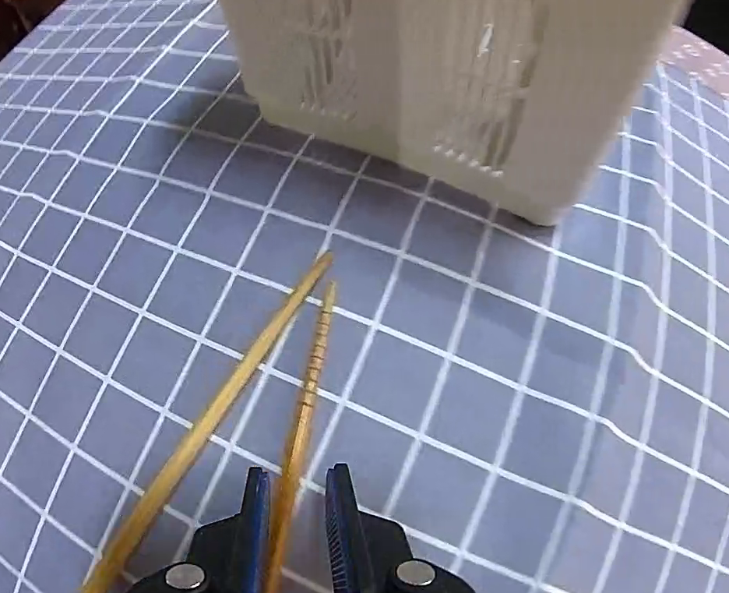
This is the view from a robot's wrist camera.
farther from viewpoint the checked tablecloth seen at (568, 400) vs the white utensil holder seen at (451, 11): The checked tablecloth
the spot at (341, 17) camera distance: 128 millimetres
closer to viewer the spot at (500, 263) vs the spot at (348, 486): The spot at (348, 486)
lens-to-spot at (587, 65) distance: 105 millimetres
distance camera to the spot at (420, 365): 151 millimetres
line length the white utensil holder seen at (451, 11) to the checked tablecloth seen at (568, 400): 121 millimetres
